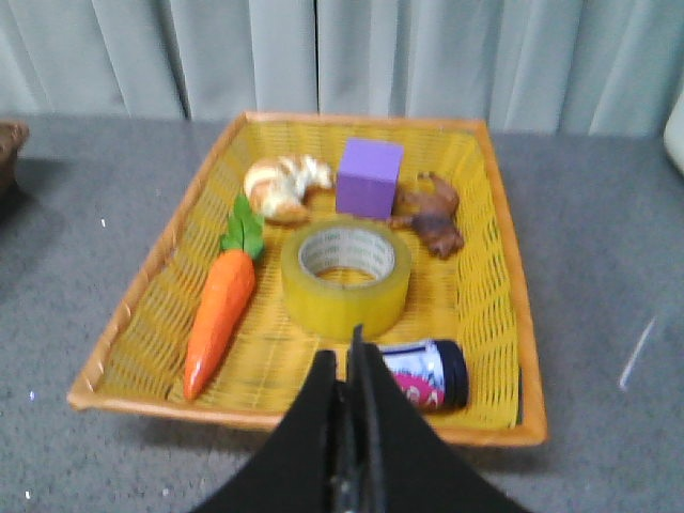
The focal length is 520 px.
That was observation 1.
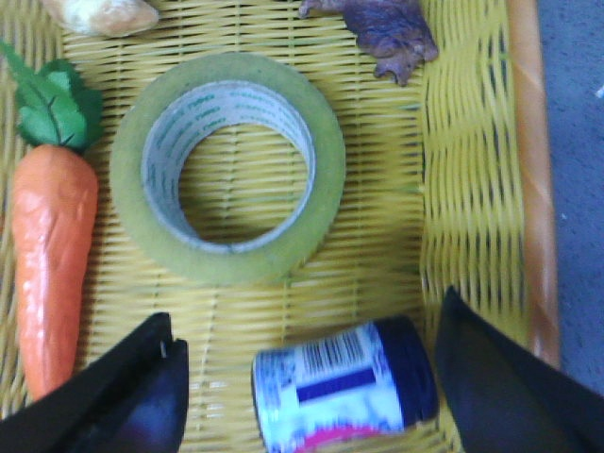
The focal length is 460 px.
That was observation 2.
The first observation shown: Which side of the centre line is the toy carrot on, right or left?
left

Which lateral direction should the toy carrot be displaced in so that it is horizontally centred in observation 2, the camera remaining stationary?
right

